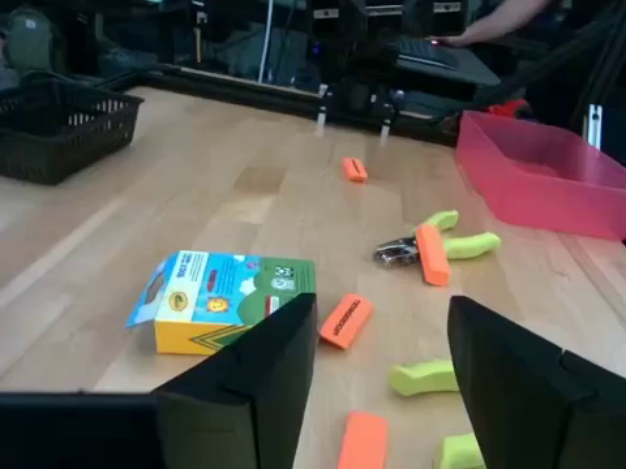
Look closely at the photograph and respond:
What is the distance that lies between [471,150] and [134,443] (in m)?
0.636

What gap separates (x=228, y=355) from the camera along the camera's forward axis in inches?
2.82

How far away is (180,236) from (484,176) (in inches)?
15.32

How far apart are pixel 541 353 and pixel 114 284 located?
30.1 centimetres

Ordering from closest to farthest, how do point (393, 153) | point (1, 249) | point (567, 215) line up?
point (1, 249), point (567, 215), point (393, 153)

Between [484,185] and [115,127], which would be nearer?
[115,127]

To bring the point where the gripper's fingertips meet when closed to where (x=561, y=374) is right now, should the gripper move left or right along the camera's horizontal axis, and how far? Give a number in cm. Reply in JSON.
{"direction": "right", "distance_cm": 2.1}

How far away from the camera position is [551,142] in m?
0.677

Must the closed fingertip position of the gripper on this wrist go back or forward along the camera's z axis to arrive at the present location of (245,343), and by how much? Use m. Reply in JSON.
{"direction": "back", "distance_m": 0.032}

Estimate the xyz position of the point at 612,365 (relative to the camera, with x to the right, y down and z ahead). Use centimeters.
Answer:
(23.2, 10.2, 30.9)

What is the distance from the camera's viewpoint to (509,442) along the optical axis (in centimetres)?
7.2

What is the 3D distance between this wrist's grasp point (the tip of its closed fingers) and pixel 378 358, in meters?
0.189

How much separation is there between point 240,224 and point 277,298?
142mm

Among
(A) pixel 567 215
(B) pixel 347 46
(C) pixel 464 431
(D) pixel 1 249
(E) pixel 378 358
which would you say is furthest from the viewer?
(B) pixel 347 46

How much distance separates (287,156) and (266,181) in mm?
89

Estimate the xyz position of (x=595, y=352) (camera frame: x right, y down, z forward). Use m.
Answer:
(0.226, 0.094, 0.319)

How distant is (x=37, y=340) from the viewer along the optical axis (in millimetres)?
260

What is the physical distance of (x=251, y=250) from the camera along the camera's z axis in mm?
371

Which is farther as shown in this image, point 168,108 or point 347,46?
point 168,108

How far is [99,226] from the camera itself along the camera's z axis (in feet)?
1.207

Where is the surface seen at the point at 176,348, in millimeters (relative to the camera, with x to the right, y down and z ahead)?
(-82, 69, 260)

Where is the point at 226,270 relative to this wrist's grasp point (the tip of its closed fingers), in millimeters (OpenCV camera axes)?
(-77, 4, 187)

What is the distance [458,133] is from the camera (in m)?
0.703

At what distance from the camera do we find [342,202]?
47.6 cm

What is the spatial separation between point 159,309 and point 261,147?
14.16 inches

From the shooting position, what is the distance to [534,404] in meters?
0.064

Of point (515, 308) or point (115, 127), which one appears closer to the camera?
point (515, 308)
